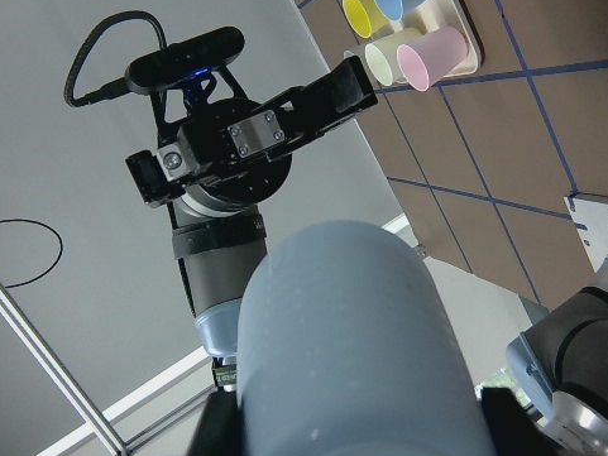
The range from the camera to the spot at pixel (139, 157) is 423 millimetres.
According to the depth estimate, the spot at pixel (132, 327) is 2381 millimetres from the camera.
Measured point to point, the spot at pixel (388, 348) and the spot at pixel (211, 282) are 404 millimetres apart.
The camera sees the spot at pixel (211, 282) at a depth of 519 millimetres.
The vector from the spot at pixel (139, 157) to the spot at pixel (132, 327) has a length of 2088 millimetres.
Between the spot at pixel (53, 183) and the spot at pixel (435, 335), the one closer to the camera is the spot at pixel (435, 335).
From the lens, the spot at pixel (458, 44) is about 843 millimetres away.
